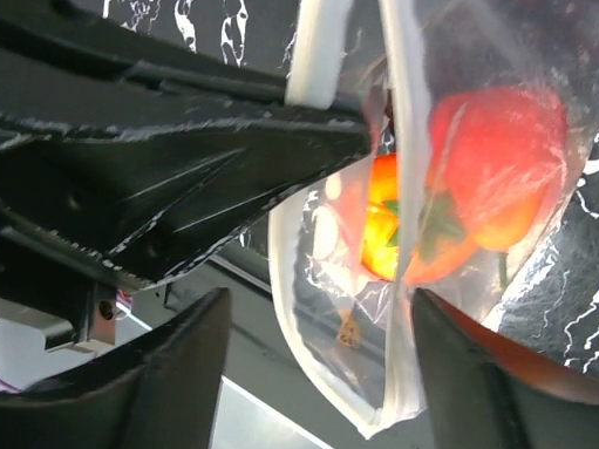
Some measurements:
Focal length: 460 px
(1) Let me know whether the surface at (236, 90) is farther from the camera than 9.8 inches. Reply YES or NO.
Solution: NO
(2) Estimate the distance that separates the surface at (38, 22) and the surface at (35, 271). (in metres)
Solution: 0.064
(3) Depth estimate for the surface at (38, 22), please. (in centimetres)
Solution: 10.2
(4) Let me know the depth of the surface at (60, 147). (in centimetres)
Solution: 11.1
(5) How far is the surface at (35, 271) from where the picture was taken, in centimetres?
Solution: 12.8
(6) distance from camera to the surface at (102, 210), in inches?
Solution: 5.0
